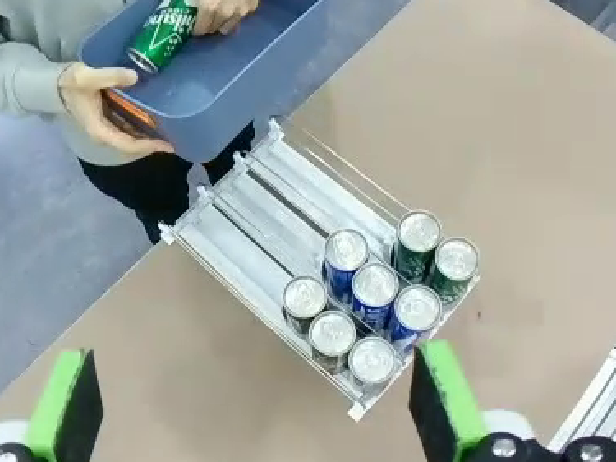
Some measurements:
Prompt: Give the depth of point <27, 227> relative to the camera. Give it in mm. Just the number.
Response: 1856

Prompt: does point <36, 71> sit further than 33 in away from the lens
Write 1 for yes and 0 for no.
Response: 0

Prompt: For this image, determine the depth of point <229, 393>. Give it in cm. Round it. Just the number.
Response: 75

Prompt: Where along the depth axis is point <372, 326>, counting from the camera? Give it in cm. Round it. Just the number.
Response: 72

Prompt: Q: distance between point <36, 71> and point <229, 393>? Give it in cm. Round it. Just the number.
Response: 47

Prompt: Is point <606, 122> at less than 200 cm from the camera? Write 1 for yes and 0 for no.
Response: 1

